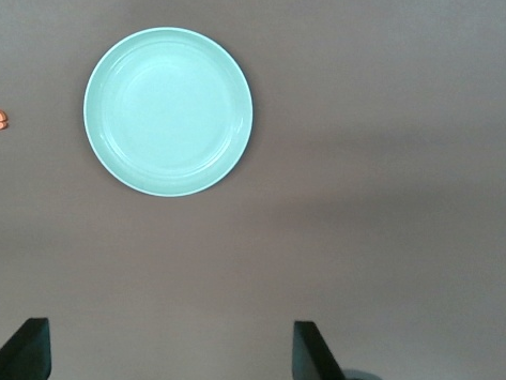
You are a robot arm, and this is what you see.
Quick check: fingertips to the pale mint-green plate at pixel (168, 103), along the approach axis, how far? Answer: 35.5cm
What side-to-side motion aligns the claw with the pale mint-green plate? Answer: left: 2.7cm
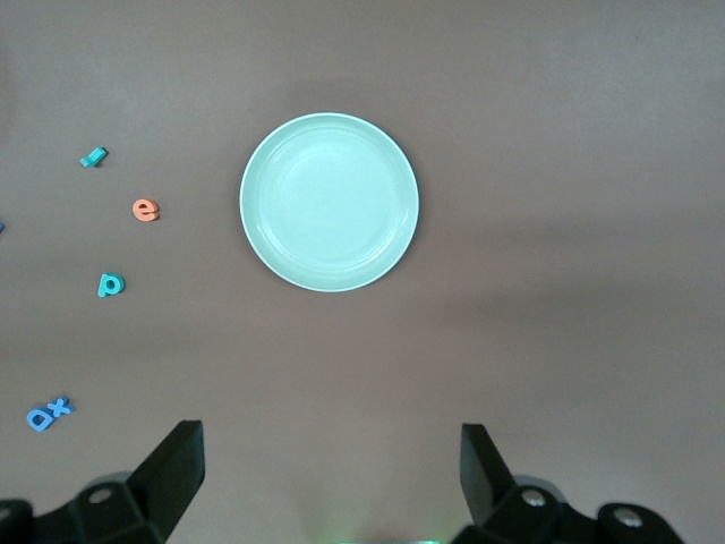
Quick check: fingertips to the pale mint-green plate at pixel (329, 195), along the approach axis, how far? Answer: 35.6cm
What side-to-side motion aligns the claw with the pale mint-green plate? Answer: left: 2.8cm
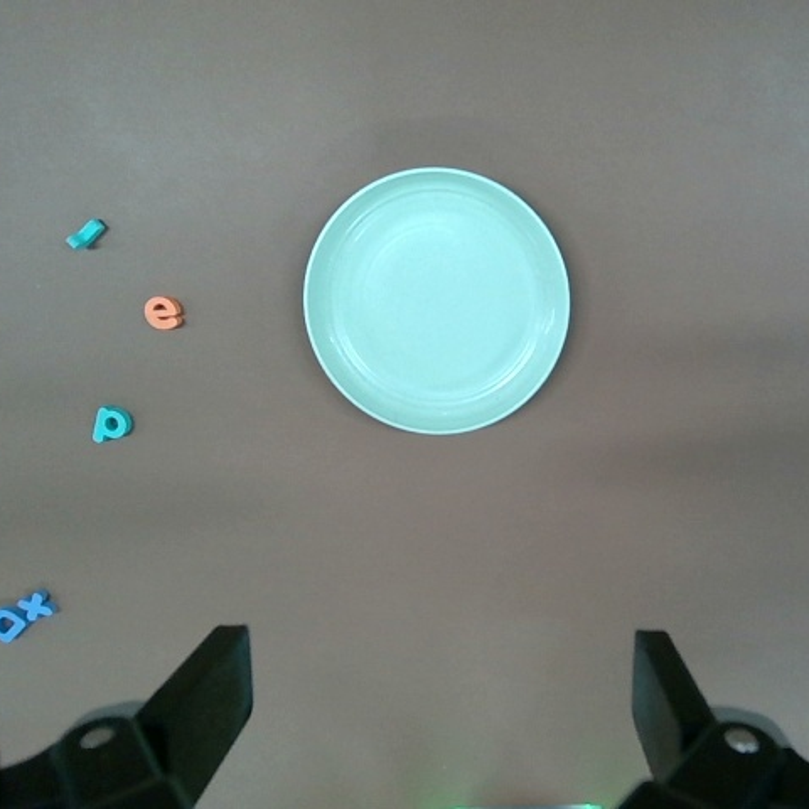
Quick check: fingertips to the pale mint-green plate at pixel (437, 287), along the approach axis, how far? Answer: 35.5cm
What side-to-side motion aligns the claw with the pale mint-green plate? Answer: left: 2.7cm
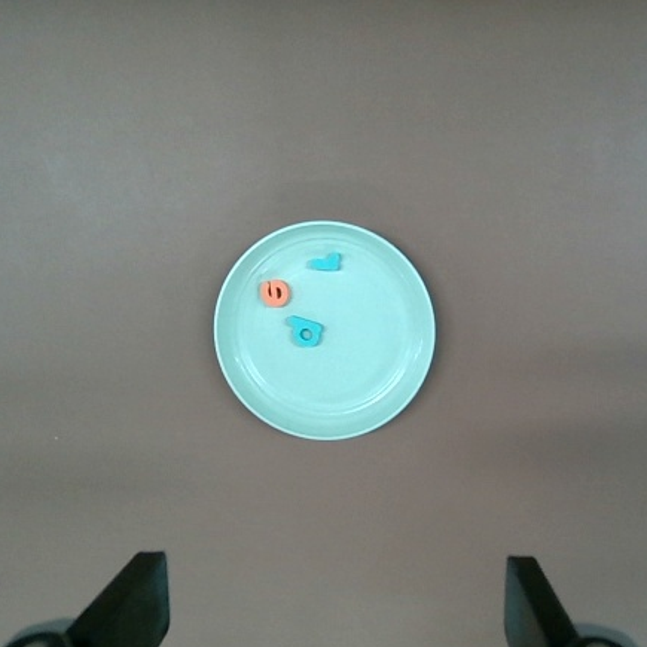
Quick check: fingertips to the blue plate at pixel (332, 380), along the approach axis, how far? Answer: 38.6cm
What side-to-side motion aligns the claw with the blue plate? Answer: left: 3.1cm
